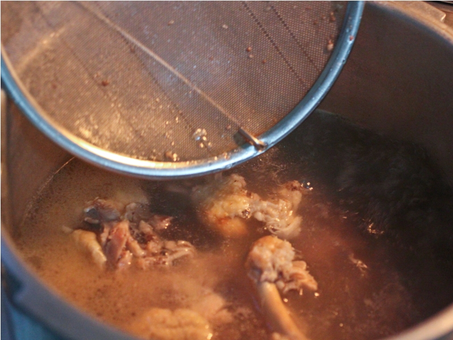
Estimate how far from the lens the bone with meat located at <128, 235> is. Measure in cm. I'd say 36.1 cm.
